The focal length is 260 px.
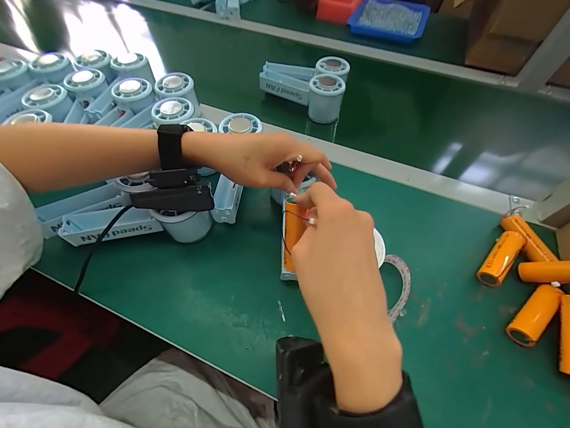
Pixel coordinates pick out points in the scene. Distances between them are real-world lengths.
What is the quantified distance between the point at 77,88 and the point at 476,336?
1.973 ft

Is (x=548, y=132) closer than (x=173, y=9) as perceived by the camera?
Yes

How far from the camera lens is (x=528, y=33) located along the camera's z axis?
18.45 inches

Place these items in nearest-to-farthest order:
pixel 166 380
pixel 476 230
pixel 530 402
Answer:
pixel 530 402
pixel 476 230
pixel 166 380

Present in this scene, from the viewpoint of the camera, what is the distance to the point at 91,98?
1.290 feet

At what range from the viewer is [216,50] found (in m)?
0.75

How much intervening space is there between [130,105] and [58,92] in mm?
108

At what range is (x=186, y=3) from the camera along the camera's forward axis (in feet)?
2.26

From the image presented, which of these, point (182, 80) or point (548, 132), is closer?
point (182, 80)

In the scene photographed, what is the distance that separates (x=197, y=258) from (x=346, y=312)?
0.21 metres

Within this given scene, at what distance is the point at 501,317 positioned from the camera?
268 mm

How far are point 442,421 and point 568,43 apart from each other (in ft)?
2.04

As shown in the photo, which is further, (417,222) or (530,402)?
(417,222)

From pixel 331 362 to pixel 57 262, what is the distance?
318 millimetres

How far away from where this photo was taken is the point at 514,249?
287mm

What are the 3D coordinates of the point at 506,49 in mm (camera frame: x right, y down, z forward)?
(430, -318, 500)

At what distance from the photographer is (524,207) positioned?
339 mm

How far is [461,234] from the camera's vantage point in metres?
0.32

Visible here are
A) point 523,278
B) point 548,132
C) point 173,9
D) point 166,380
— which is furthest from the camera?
point 173,9

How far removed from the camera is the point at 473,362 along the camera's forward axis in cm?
24.5

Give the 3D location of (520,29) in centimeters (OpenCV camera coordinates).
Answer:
(42.9, -33.6, 46.8)

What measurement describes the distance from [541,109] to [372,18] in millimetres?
425

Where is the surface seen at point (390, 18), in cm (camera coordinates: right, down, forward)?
(27.4, -50.8, 66.8)
